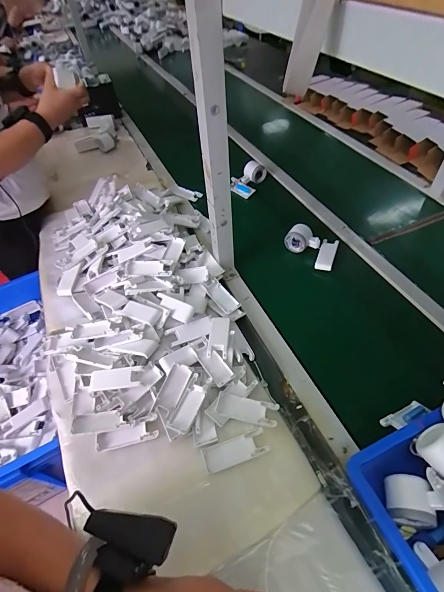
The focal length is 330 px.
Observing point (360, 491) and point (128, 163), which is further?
point (128, 163)

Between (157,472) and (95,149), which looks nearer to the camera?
(157,472)

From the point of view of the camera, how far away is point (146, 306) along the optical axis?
2.232ft

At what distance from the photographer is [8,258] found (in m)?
0.95

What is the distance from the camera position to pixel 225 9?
51.8 centimetres

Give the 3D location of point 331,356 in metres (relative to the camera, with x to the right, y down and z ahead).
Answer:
(0.284, 0.156, 0.847)

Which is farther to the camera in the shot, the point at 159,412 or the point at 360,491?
the point at 159,412

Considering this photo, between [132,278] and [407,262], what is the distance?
2.262 feet

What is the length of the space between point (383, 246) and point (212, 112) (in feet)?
1.91

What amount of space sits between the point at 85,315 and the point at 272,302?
47.8 cm

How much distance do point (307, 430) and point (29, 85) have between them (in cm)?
104.2

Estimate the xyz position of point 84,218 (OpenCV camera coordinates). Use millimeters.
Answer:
(-386, -217, 917)

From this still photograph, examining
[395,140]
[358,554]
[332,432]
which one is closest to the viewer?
[358,554]

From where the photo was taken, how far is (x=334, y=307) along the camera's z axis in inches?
33.62

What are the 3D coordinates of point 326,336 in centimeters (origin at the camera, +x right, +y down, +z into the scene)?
(27.6, 10.8, 86.0)

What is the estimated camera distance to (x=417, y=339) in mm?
741

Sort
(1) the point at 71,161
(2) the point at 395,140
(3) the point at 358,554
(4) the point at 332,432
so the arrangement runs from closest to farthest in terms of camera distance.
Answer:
(3) the point at 358,554
(4) the point at 332,432
(2) the point at 395,140
(1) the point at 71,161

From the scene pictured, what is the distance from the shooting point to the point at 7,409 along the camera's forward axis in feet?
2.47

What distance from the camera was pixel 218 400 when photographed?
575 mm

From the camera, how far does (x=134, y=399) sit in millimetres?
578

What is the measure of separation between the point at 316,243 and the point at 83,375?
60.6 cm

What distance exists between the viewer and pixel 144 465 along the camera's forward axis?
51.6 cm

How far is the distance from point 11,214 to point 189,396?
696mm
